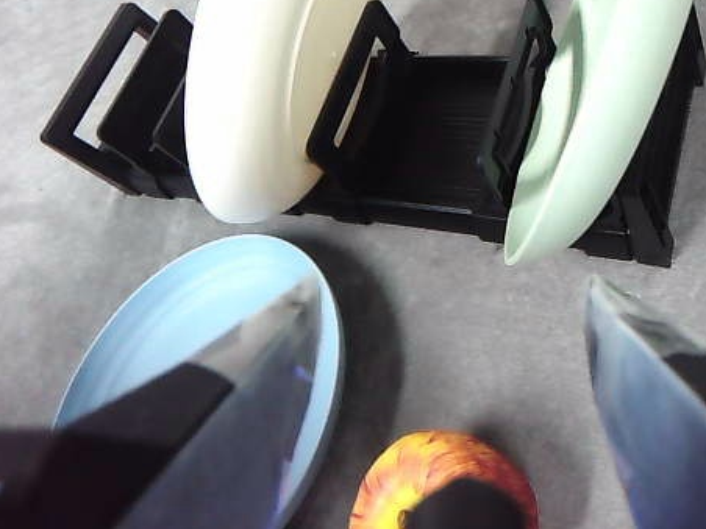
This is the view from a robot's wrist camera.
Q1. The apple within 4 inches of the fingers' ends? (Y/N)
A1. N

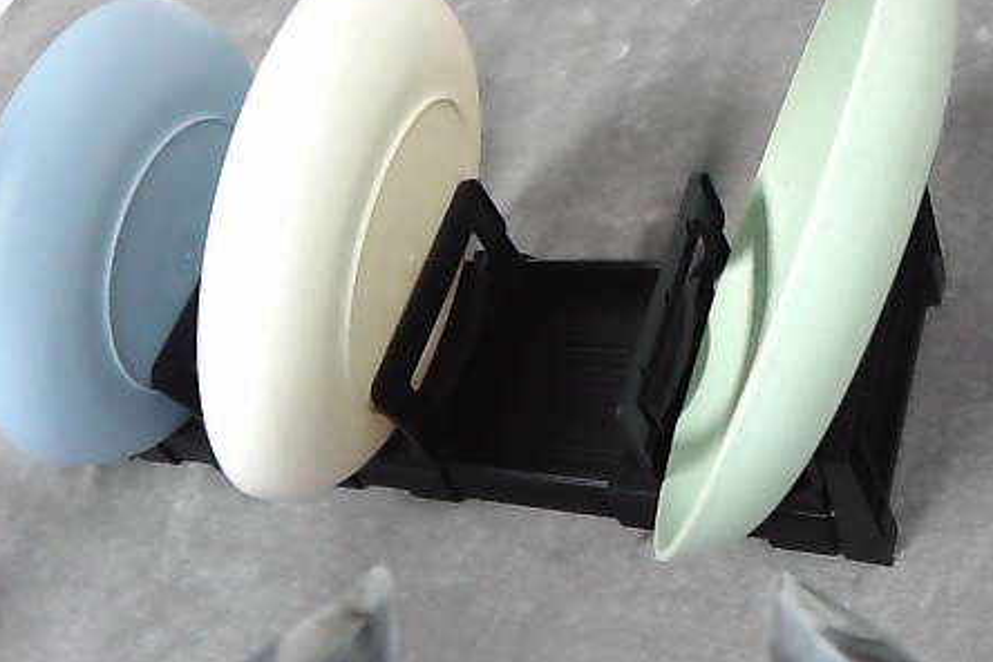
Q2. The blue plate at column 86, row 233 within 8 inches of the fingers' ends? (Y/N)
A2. N

